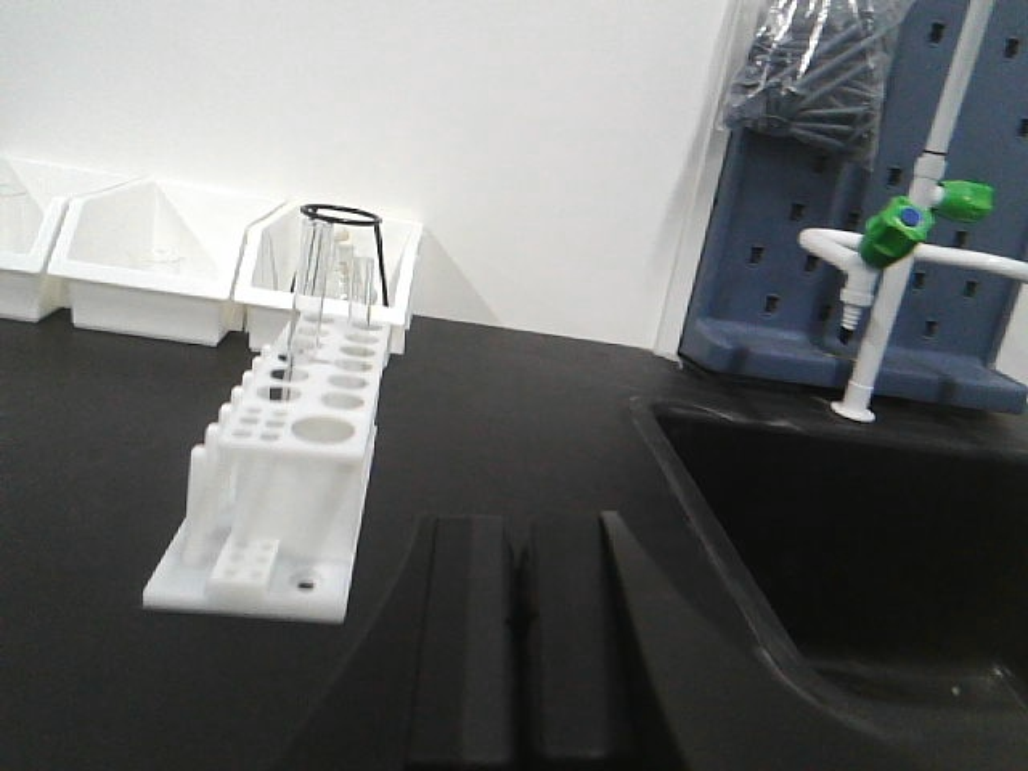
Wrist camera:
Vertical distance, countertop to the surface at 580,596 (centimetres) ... 20.6
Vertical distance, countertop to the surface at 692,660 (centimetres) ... 21.1
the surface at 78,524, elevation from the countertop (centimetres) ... 0.0
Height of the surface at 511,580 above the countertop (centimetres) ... 20.6
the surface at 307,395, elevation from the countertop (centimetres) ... 9.5
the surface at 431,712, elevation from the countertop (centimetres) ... 20.6
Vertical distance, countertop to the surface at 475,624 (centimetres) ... 20.6
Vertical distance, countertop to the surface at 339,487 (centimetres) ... 6.0
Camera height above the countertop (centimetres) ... 26.2
